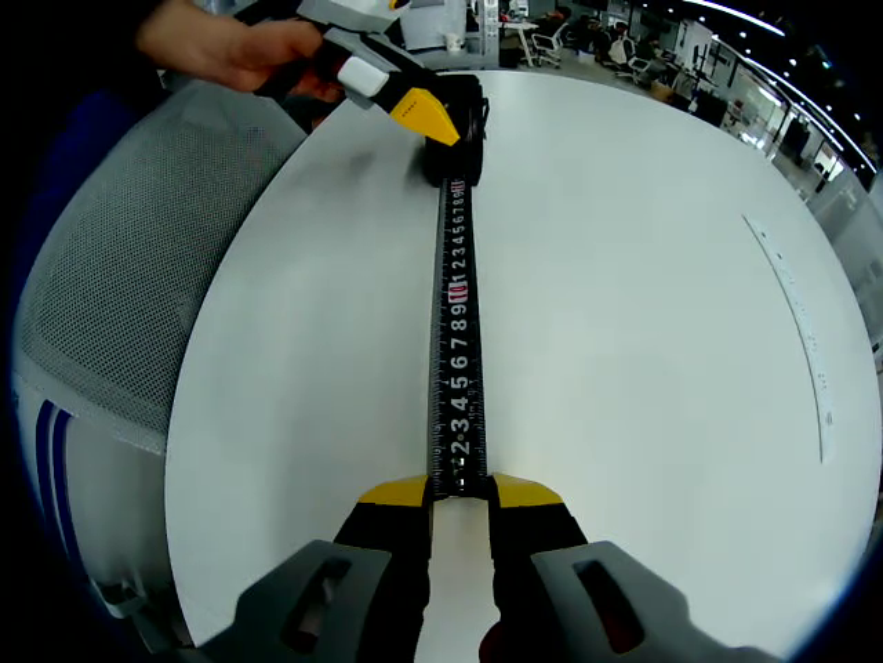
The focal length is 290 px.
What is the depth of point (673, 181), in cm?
22.3
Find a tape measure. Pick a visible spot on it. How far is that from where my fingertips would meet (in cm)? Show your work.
Where the fingertips would meet: at (461, 472), depth ~ 12.5 cm
Tape measure: at (458, 455), depth ~ 11.7 cm
Forward = object depth - fingertip depth = 11.7 - 12.5 = -0.8 cm
Right of the fingertips ~ -0.2 cm
Down from the fingertips ~ -1.3 cm
Distance = sqrt(forward**2 + right**2 + down**2) = sqrt((-0.8)**2 + (-0.2)**2 + (-1.3)**2) = 1.5 cm
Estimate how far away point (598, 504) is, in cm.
11.8
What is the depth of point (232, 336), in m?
0.174
